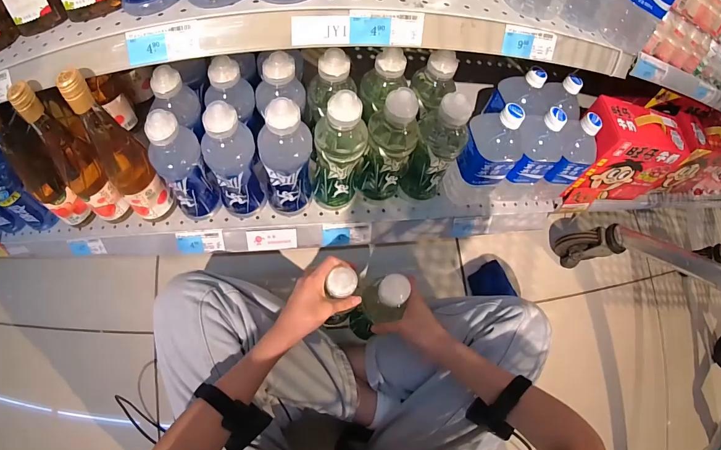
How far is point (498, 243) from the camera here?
31.53 inches

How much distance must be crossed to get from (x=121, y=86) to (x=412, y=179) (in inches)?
21.07

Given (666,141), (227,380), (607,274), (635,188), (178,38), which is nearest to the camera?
(178,38)

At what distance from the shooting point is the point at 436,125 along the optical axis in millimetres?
472

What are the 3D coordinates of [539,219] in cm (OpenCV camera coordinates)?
(36.3, -1.2, 70.7)

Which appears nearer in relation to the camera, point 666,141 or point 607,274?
point 666,141

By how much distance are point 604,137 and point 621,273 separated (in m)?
0.482

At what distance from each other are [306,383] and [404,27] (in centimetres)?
47.0

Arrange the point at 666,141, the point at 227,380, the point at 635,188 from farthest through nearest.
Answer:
the point at 635,188, the point at 666,141, the point at 227,380

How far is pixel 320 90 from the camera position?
482 mm

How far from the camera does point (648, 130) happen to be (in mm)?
532

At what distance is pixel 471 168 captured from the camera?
21.61 inches

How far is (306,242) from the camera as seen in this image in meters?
0.623

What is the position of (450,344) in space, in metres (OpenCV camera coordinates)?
(0.114, 0.148, 0.452)

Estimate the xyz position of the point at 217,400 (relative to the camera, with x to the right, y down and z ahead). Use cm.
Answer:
(-14.9, 19.0, 35.5)

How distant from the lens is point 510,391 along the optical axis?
0.382 meters

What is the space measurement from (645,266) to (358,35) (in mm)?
1019

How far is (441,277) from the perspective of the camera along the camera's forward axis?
72.7cm

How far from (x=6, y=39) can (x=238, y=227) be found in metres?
0.463

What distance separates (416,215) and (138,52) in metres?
0.479

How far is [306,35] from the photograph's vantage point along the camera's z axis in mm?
351

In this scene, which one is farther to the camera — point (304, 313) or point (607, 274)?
point (607, 274)

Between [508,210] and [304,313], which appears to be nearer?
[304,313]
